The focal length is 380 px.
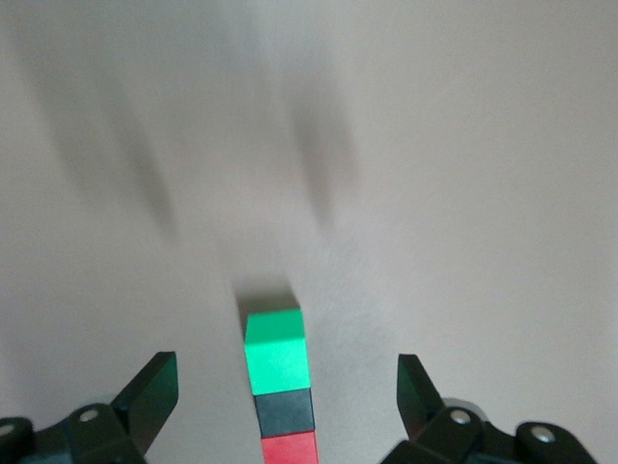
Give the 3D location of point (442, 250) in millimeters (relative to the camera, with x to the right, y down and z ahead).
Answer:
(80, 9, 228)

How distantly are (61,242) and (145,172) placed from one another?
66 millimetres

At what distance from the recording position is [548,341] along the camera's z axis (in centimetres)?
24.7

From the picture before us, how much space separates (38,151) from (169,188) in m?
0.071

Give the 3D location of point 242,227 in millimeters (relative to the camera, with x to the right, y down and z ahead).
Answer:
(-40, -5, 219)

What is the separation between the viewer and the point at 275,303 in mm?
231

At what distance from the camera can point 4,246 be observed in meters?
0.215

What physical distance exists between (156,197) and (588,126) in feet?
0.814

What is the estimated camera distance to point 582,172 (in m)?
0.218

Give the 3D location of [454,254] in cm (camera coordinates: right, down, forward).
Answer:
(8.7, 1.1, 22.8)

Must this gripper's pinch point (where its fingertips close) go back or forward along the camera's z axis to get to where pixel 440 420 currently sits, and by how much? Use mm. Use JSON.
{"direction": "back", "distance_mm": 60}

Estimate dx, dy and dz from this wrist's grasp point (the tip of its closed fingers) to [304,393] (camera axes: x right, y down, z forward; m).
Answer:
(0.006, 0.026, 0.046)

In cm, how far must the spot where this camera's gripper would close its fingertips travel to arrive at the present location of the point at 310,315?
7.2

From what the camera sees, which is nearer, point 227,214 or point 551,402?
point 227,214

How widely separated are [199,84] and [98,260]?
0.386 feet

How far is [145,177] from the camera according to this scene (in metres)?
0.208

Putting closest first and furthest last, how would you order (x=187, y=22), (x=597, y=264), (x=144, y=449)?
(x=144, y=449) < (x=187, y=22) < (x=597, y=264)

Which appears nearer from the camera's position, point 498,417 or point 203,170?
point 203,170

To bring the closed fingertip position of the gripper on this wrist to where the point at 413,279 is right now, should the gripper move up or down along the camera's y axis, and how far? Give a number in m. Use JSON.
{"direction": "up", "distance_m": 0.035}

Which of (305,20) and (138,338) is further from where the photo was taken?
(138,338)

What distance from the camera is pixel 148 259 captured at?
221 millimetres

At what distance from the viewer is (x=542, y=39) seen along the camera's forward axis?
7.73 inches

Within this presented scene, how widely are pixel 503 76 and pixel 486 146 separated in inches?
1.46

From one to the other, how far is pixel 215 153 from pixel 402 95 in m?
0.107

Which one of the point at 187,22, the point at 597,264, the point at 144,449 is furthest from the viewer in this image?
the point at 597,264

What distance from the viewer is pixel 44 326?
0.229 m

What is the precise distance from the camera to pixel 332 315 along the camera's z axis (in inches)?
9.26
